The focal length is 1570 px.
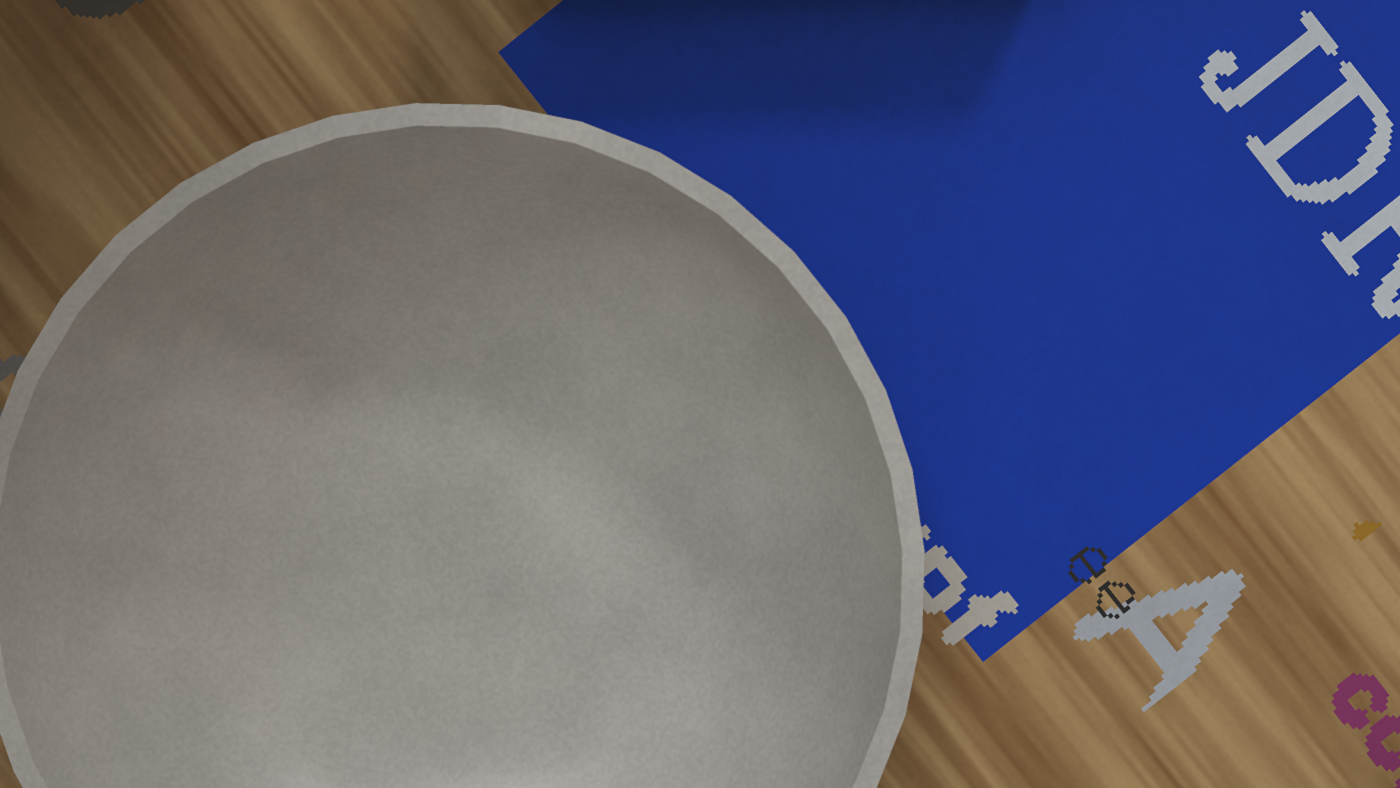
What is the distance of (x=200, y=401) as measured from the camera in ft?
0.768

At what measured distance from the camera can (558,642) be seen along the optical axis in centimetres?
24.3

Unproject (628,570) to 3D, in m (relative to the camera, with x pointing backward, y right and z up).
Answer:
(-0.243, -0.011, -0.027)

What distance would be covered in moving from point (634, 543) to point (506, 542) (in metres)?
0.020

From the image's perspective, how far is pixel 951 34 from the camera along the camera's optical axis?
24.4cm

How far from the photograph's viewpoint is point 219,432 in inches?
9.35

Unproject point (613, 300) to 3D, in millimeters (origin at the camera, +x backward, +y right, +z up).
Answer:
(-236, -13, 14)

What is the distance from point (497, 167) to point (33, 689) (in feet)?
0.318

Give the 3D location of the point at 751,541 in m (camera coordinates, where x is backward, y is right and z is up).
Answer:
(-0.239, 0.008, -0.022)

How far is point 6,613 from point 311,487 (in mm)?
47

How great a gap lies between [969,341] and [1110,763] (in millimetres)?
70

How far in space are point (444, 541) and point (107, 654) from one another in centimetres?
5.1

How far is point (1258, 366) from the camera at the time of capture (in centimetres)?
24.6

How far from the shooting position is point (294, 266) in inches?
9.07

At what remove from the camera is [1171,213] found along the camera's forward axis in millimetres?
245

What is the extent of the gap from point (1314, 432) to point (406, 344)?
5.62 inches

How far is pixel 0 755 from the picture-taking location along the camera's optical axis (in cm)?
24.8

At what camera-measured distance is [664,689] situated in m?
0.243
